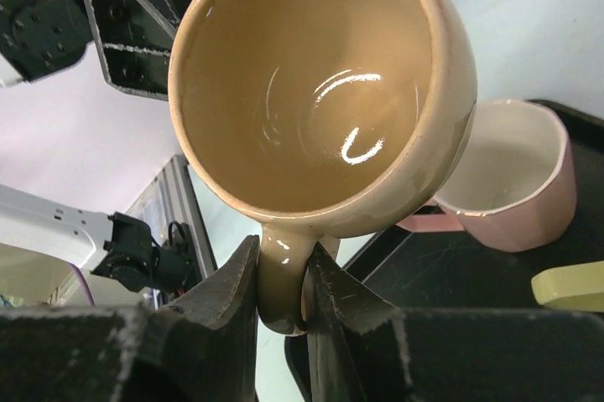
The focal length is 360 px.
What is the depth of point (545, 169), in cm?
24.5
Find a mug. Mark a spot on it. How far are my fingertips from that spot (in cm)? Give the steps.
Where the fingertips would meet: at (282, 244), depth ≈ 14.9 cm
Mug: at (303, 100), depth ≈ 15.4 cm
Forward = object depth - fingertip depth = 15.4 - 14.9 = 0.5 cm
Right of the fingertips ≈ 0.9 cm
Down from the fingertips ≈ -6.0 cm
Distance = sqrt(forward^2 + right^2 + down^2) = sqrt(0.5^2 + 0.9^2 + (-6.0)^2) = 6.1 cm
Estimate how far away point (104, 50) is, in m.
0.188
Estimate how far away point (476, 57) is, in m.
0.389
